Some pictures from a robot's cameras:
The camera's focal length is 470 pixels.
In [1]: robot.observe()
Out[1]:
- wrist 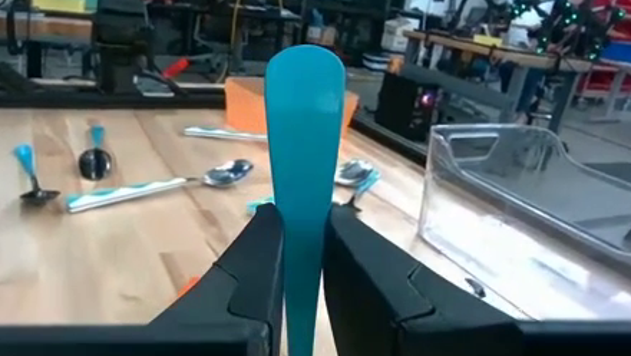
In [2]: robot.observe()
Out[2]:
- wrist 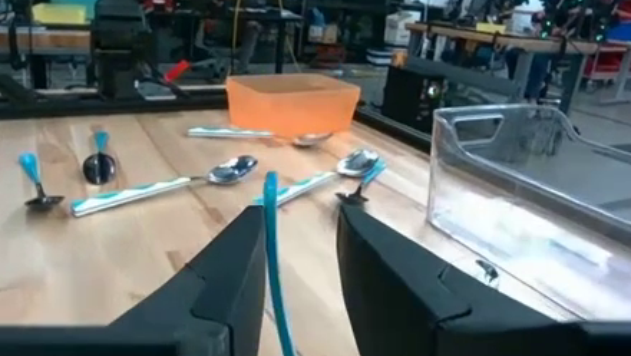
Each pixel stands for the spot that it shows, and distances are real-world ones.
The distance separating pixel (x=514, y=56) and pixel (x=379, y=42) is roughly 2.41 m.
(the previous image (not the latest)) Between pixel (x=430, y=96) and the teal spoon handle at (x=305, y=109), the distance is 3.84 m.
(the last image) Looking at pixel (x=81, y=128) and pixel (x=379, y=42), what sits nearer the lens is pixel (x=81, y=128).
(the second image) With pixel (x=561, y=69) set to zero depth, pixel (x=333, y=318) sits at -3.29 m.
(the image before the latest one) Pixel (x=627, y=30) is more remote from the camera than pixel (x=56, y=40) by 3.48 m.
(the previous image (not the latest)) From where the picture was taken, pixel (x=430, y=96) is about 3.77 m away.
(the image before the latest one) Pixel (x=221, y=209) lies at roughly 0.45 m from the camera.
